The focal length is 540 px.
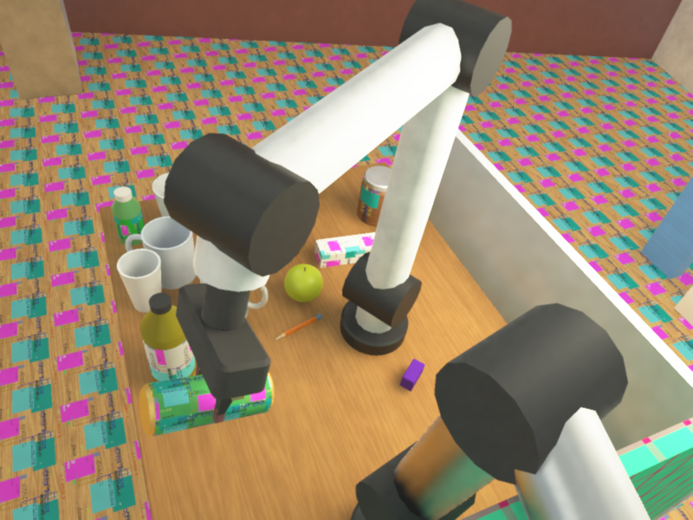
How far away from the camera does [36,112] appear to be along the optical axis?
2.53 metres

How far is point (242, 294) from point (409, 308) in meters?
0.47

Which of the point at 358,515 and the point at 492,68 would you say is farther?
the point at 358,515

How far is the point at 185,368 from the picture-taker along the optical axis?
85.2cm

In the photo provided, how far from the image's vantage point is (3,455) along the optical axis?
1.42 meters

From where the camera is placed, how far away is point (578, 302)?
3.014ft

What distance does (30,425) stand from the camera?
148.8 cm

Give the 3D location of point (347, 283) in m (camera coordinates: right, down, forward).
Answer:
(0.002, 0.039, 0.897)

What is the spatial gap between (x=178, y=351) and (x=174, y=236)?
0.29 metres

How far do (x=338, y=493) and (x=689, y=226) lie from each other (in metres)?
1.90

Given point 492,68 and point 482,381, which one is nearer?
point 482,381

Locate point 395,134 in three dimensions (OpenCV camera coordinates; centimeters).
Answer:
(24.7, -63.2, 273.9)

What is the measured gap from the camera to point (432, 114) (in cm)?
67.7

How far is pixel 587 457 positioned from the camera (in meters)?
0.35

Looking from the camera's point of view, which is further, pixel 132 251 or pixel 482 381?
pixel 132 251

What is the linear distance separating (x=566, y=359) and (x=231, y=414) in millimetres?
357

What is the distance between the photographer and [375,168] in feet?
3.81
